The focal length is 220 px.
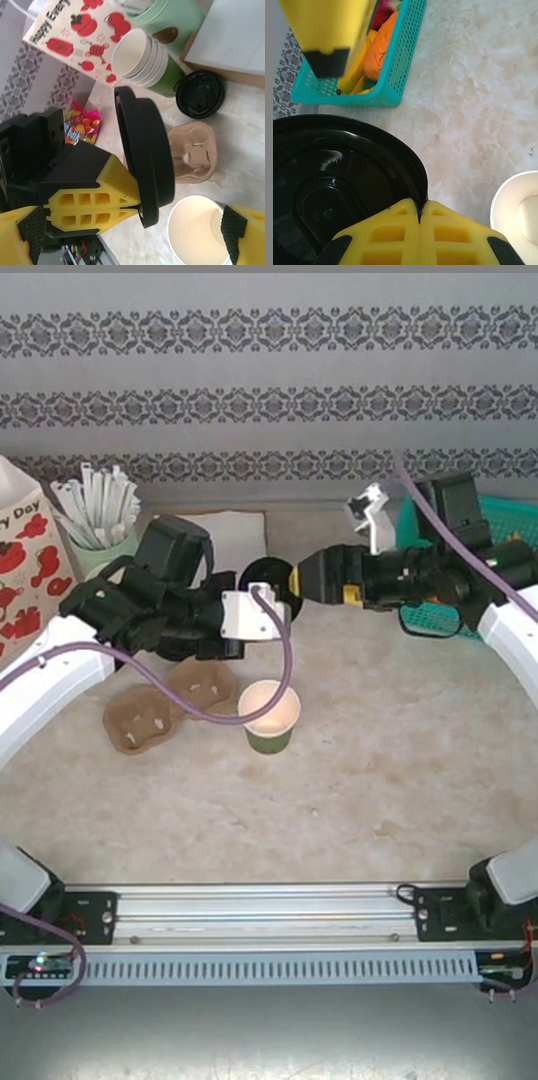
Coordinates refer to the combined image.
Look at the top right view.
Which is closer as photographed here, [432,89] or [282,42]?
[432,89]

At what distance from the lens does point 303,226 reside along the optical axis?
102 mm

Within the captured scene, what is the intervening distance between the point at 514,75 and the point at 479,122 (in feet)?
0.317

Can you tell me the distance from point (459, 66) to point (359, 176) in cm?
36.4

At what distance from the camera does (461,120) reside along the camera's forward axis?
1.215 feet

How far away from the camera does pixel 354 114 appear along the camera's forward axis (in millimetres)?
523

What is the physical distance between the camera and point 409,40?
445 mm

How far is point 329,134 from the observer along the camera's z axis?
94 mm

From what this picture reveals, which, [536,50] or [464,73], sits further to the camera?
[464,73]

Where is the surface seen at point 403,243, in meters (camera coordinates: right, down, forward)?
(0.000, 0.031, 0.061)

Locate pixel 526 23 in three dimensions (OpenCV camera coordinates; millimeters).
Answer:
(211, -189, 364)

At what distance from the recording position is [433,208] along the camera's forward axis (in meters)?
0.083

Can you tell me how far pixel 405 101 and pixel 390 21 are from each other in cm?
15.9

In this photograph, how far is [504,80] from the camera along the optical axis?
35.2cm

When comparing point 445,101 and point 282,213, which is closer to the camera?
point 282,213

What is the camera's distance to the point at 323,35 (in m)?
0.106

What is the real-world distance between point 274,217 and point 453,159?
11.49 inches
